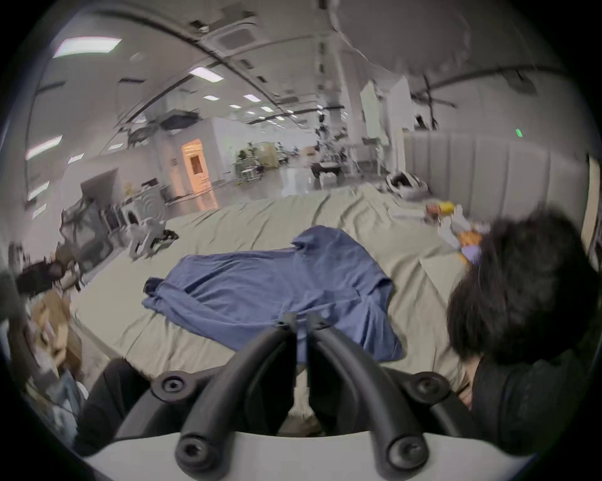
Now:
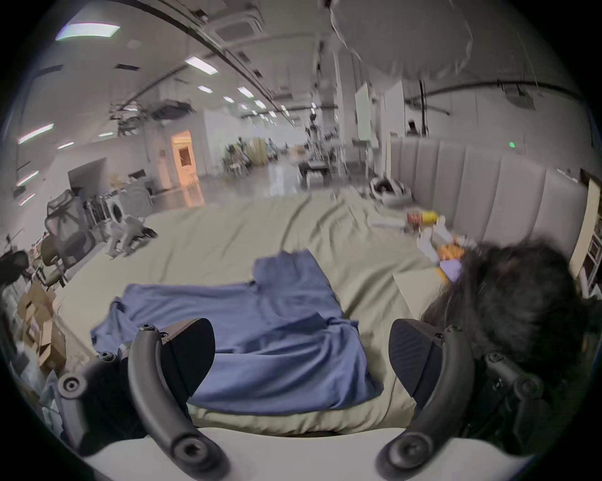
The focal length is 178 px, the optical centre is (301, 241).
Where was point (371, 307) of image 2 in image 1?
[403, 290]
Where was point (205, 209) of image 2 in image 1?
[225, 209]
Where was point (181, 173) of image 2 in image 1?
[193, 180]
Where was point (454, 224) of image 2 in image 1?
[470, 213]
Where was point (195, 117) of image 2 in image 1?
[203, 125]
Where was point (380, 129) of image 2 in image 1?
[389, 125]
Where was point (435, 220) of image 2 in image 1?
[452, 209]
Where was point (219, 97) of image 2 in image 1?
[226, 105]
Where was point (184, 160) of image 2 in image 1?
[195, 167]
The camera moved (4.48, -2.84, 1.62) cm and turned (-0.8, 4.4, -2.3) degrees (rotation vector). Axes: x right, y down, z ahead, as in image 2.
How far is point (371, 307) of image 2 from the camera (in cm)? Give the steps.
In image 1: (403, 290)
Lens distortion: too large to triangulate
Estimated depth ≈ 33.7 cm
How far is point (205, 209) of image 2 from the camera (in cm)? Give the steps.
In image 1: (225, 209)
Lens distortion: too large to triangulate
Estimated depth ≈ 103.4 cm
